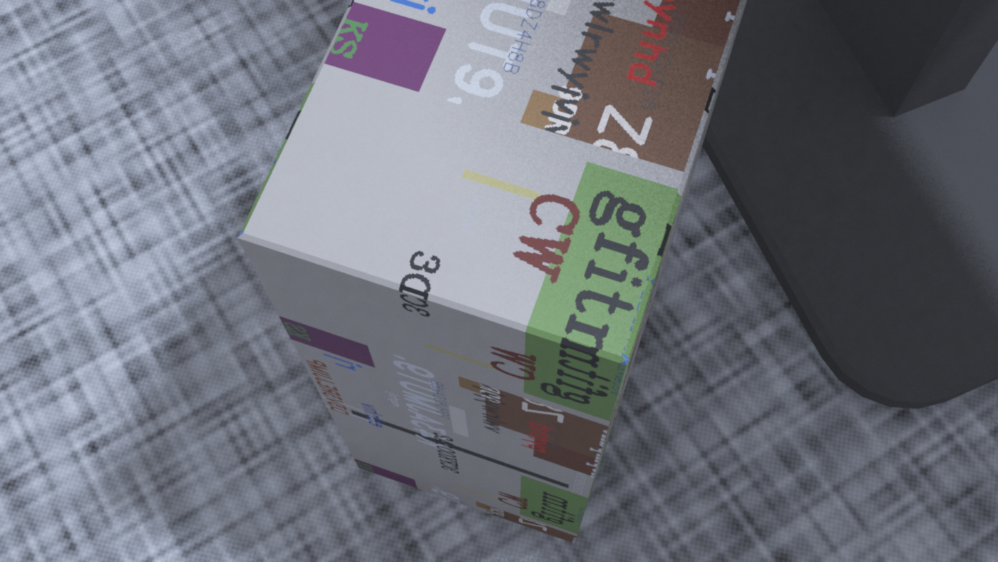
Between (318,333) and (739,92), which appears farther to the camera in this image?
(739,92)

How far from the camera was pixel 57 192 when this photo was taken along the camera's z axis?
357mm

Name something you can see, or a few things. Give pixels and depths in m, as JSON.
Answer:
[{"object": "box", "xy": [487, 231], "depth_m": 0.179}]

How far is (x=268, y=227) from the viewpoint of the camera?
18.0 centimetres

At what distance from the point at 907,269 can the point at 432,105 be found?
0.196 metres

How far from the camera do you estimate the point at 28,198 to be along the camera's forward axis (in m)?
0.356

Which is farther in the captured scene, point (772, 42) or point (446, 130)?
point (772, 42)

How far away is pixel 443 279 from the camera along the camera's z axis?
17.6 centimetres

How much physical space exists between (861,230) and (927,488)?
0.246 ft

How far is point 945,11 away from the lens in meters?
0.307

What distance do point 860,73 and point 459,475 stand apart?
181 millimetres

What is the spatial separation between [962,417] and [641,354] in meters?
0.091

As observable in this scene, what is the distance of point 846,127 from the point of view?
351 mm

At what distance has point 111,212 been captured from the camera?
354mm

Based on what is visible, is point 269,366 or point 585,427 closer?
point 585,427

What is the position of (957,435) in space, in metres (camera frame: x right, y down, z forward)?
(0.128, 0.043, 0.325)

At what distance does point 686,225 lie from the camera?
0.351 meters

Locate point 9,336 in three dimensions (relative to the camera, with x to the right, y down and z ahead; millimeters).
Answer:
(-143, 16, 339)
